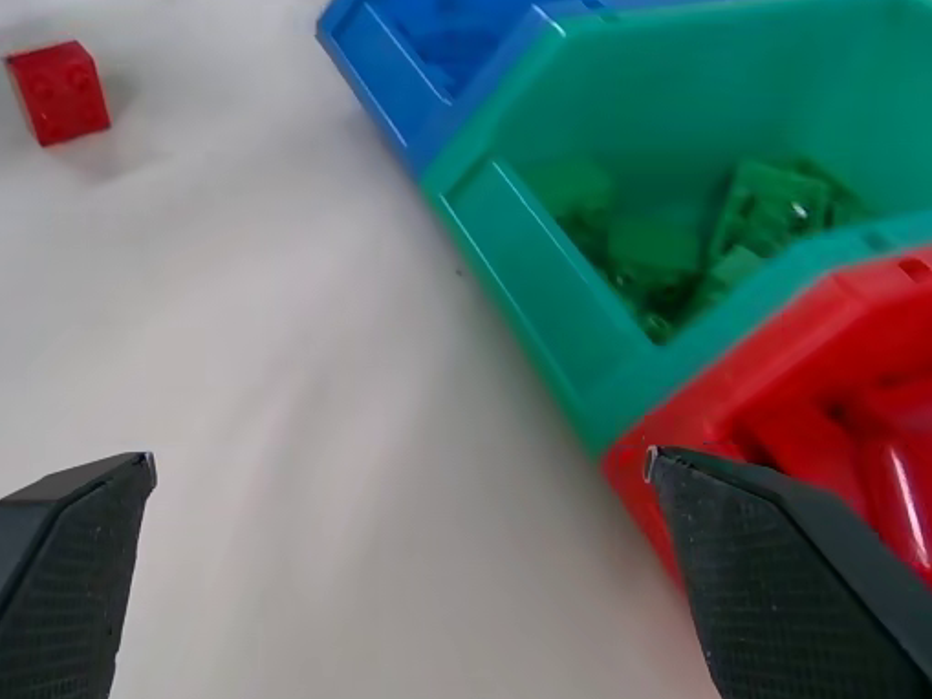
(1) Depth to the red block at column 57, row 81, please.
Options: 7 inches | 12 inches | 20 inches
Solution: 12 inches
(2) Is the red block at column 57, row 81 more than 2 inches wide, edge to edge?
Options: No | Yes
Solution: No
